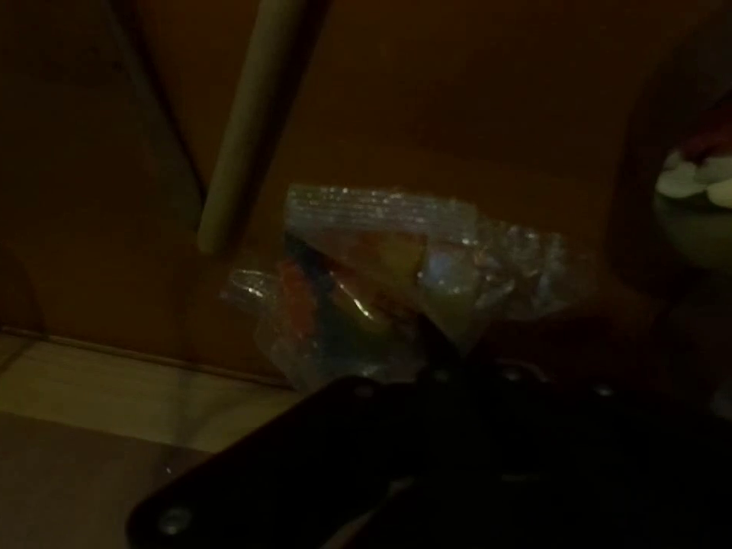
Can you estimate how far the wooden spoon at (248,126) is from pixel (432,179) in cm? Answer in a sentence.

The distance from pixel (432,179) to the wooden spoon at (248,126) is 6.4 centimetres.

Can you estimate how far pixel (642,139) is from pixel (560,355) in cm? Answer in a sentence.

The distance from pixel (560,355) to pixel (642,139) is 11.3 centimetres.

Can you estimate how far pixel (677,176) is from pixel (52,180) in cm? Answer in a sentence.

The distance from pixel (52,180) to pixel (677,176) is 21.9 centimetres.

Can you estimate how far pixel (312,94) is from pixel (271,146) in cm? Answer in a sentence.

The distance from pixel (271,146) to pixel (312,94) is 2.5 centimetres.

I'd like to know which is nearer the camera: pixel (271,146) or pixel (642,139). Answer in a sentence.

In the comparison between pixel (271,146) and pixel (642,139), the closer to the camera is pixel (642,139).

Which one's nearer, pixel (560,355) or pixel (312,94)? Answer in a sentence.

Measured from the camera, the closer of pixel (560,355) and pixel (312,94) is pixel (312,94).

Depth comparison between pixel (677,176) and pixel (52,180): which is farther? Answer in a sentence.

Between pixel (677,176) and pixel (52,180), the object deeper in the scene is pixel (52,180).

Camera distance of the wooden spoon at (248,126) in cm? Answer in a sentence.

In camera coordinates, the wooden spoon at (248,126) has a depth of 18.1 centimetres.

